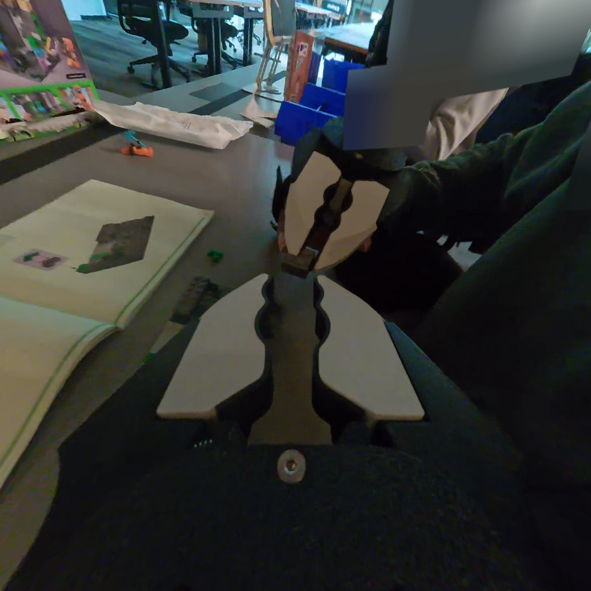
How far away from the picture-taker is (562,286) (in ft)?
0.510

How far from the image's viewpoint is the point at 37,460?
15.7cm

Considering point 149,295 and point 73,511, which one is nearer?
point 73,511

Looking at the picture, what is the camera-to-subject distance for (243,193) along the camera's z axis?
0.398m

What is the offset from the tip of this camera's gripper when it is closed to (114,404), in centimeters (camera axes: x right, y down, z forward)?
(-4.5, 3.7, -8.0)

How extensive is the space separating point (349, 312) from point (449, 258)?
13.47 inches

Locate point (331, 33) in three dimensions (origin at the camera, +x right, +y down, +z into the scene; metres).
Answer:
(0.333, -2.395, 2.266)

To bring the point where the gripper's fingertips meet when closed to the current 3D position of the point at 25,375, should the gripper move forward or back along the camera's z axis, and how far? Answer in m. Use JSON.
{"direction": "forward", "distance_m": 0.025}

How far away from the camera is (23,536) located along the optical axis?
137mm

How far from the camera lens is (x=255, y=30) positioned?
419.4 centimetres

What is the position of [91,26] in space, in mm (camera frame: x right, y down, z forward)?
(-3078, -4053, 3737)

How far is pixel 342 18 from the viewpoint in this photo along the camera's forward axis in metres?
4.354

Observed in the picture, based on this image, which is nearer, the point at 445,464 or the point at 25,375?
the point at 445,464

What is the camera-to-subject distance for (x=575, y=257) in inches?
6.22

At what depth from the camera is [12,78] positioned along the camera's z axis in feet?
1.133

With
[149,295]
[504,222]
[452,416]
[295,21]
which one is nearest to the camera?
[452,416]

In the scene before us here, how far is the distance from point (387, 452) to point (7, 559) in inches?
8.52

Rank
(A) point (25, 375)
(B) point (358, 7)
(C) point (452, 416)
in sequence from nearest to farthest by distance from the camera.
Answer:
1. (C) point (452, 416)
2. (A) point (25, 375)
3. (B) point (358, 7)

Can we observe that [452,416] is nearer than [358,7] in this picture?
Yes

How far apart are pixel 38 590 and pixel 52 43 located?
2.042 feet

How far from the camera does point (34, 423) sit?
159mm

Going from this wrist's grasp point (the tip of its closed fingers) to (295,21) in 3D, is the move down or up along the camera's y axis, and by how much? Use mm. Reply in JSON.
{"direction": "up", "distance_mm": 986}

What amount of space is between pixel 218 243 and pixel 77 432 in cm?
22.3

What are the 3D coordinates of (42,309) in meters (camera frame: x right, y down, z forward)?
(-0.208, 0.012, 0.205)

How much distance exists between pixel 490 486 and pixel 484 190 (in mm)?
377

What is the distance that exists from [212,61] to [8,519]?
14.894ft

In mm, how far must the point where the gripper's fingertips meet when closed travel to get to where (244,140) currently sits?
515
